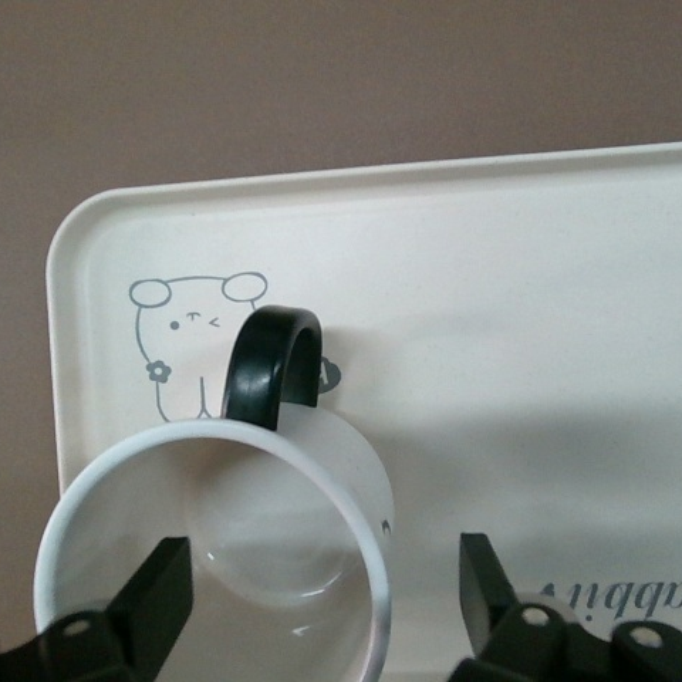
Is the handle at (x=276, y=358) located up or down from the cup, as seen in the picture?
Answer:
up
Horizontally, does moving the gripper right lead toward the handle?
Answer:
no
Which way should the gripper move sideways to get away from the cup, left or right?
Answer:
right
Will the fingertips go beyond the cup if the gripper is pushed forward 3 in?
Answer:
yes
